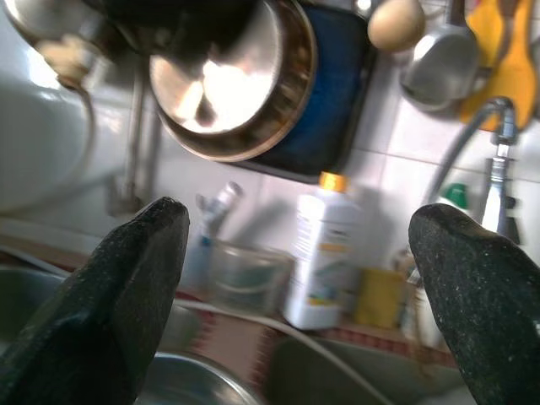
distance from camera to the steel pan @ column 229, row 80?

48.4 cm

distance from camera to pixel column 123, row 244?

6.7 cm

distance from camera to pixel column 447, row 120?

54.0 cm

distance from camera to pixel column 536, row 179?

53.5 cm

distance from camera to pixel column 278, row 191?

57.8 cm

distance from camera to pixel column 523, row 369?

5.9 cm

